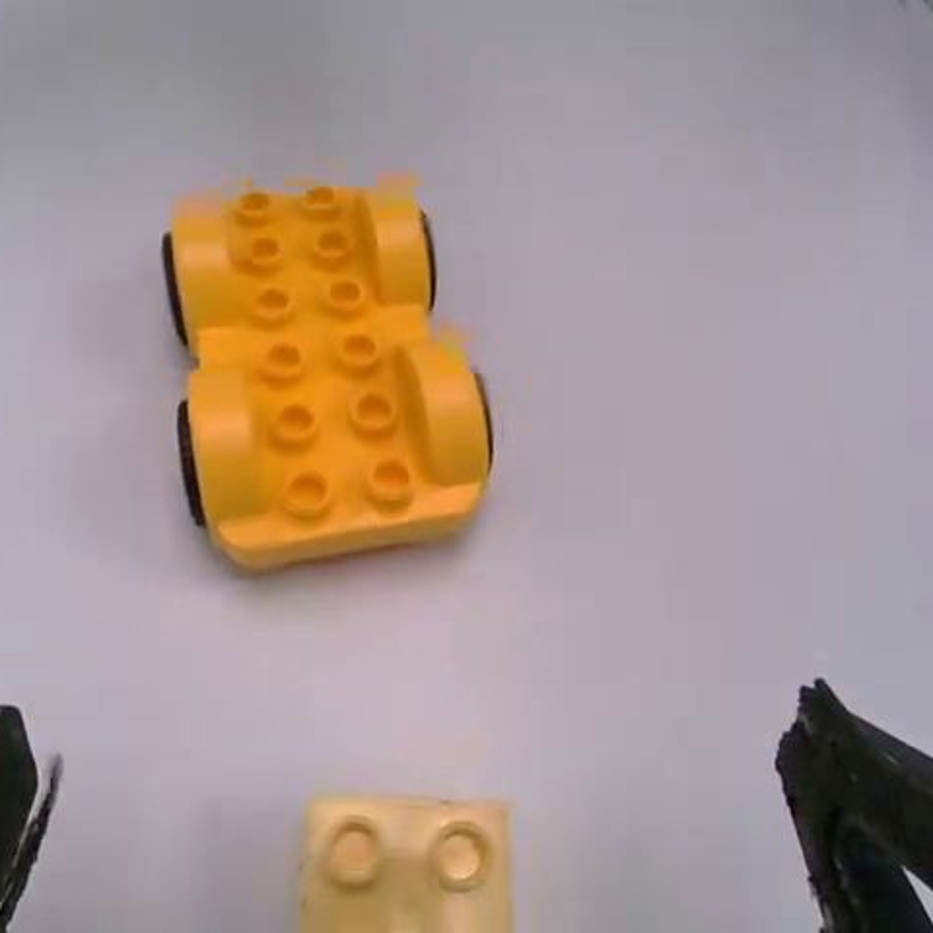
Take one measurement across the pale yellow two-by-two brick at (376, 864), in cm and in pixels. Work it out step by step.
Physical span ≈ 3.1 cm
Opposite edges: (304, 864), (510, 864)
Span in the image = 510 − 304 = 206 px
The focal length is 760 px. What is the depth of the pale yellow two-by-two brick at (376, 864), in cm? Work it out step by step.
Depth = focal length × physical span ÷ span in the image = 760 × 3.1 ÷ 206 = 11.4 cm
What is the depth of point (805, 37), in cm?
28.0
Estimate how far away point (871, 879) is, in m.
0.082
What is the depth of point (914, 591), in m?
0.166
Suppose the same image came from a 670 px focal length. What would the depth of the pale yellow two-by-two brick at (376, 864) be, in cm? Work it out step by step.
Depth = focal length × physical span ÷ span in the image = 670 × 3.1 ÷ 206 = 10.1 cm
